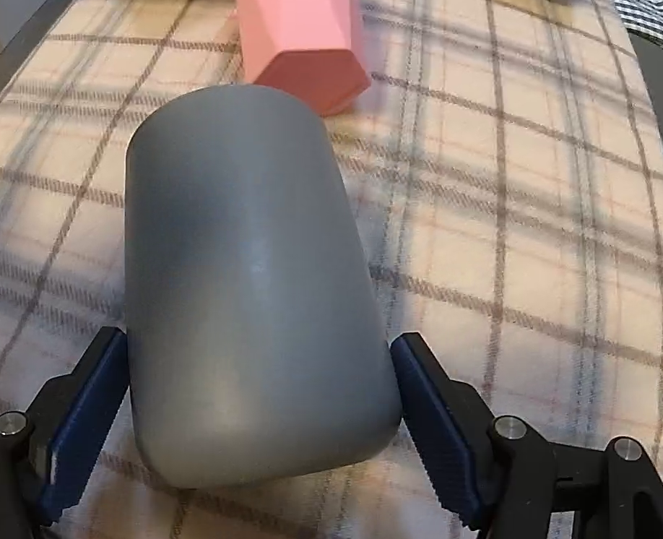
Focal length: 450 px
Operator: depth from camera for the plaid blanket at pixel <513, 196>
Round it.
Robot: About 19 centimetres from the camera.
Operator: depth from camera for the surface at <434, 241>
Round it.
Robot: About 18 centimetres from the camera.
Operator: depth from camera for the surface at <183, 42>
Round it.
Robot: About 21 centimetres from the camera.
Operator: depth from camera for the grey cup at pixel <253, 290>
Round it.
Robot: About 10 centimetres from the camera.
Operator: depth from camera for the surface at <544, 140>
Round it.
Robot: About 20 centimetres from the camera.
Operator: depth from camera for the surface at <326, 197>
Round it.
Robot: About 12 centimetres from the camera.
